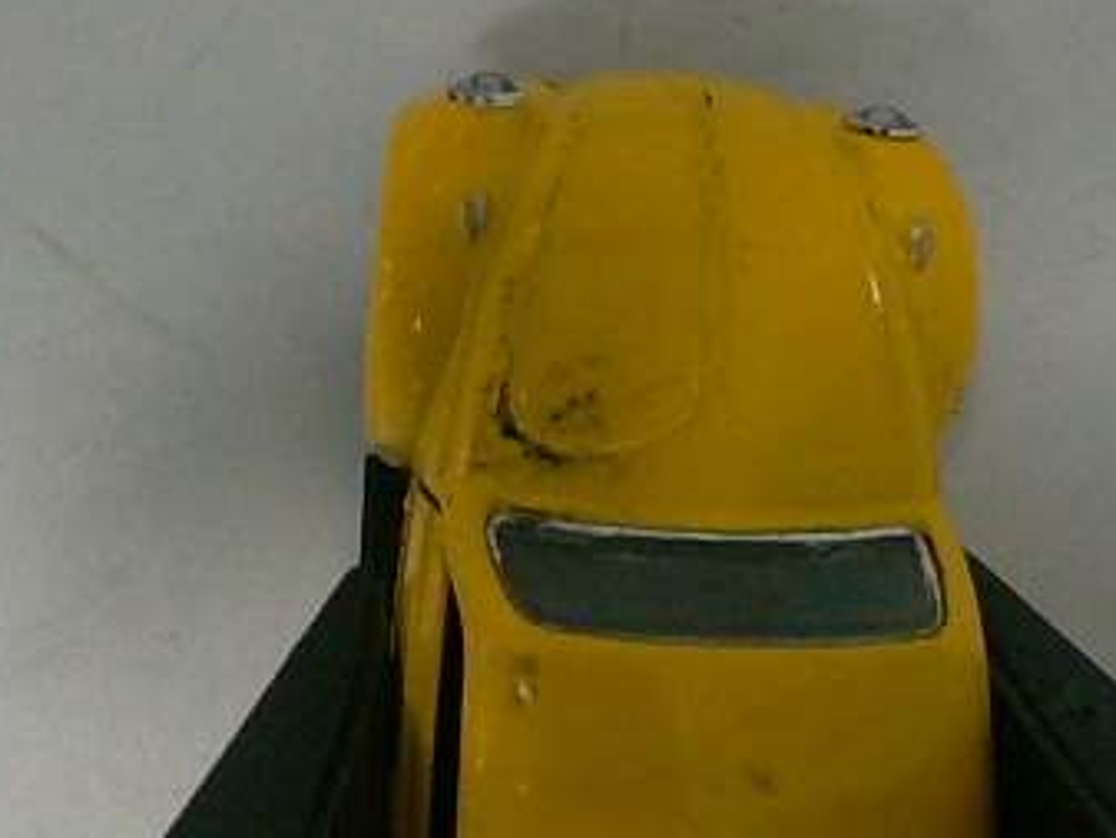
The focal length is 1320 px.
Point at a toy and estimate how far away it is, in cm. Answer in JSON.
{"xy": [703, 581], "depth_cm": 8.1}
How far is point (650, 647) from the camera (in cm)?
7.5
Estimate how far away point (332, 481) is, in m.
0.110
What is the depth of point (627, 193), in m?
0.088
